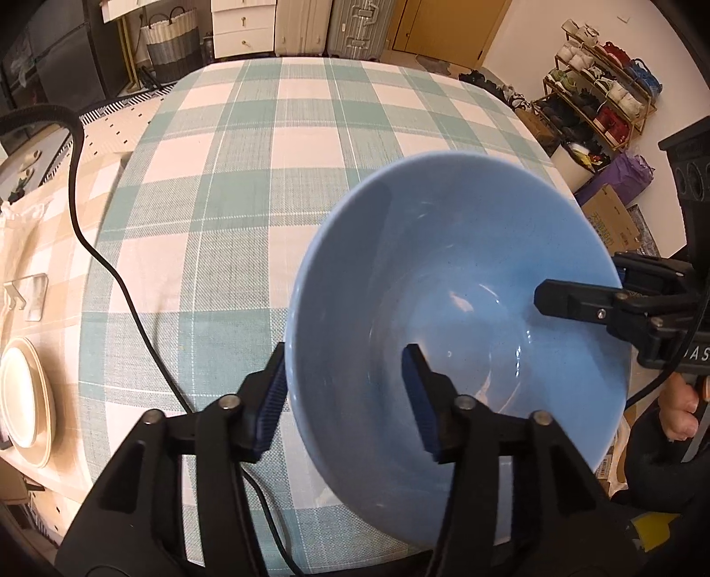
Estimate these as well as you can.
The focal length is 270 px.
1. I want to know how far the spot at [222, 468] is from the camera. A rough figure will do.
5 centimeters
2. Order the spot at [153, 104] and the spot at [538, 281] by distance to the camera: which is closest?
the spot at [538, 281]
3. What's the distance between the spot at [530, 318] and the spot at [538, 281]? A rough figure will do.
3 centimeters
